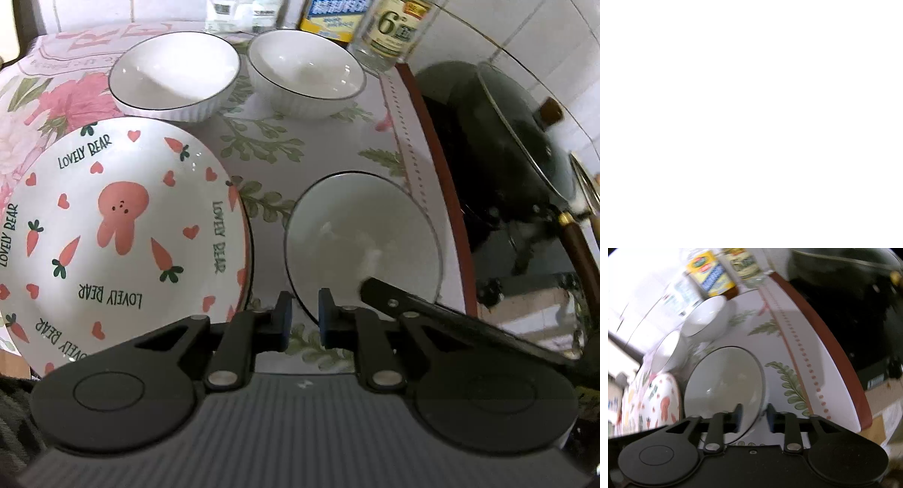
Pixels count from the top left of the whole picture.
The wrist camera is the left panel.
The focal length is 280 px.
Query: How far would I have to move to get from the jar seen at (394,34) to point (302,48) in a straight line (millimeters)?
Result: 141
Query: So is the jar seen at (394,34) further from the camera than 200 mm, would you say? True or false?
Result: true
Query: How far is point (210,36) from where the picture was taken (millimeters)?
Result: 212
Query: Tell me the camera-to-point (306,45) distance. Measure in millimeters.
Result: 257
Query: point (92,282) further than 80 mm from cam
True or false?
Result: true
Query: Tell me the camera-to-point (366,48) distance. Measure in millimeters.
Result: 329
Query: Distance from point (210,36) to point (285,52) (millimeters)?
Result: 84
